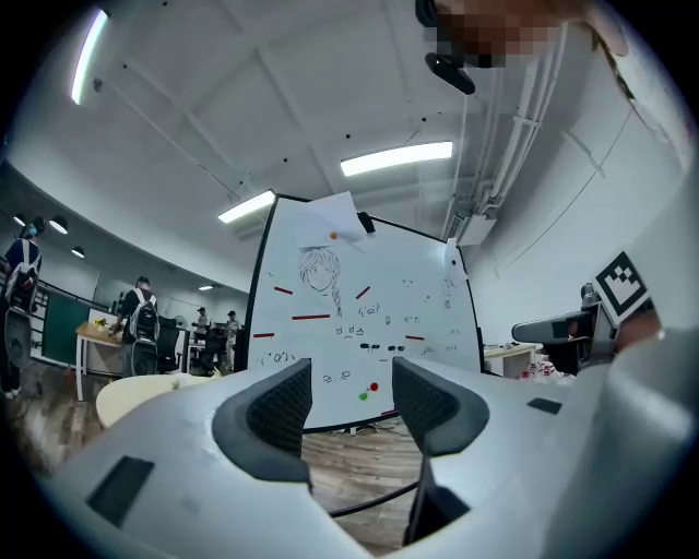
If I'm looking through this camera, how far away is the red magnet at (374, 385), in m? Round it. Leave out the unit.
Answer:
0.5
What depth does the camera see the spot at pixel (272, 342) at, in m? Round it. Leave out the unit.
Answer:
0.5
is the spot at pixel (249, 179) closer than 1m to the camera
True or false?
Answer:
False
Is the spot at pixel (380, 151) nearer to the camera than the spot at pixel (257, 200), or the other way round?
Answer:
spot at pixel (380, 151)
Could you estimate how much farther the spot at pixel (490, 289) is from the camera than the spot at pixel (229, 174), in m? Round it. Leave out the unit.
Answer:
0.7
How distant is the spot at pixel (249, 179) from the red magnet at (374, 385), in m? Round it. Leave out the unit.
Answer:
3.4
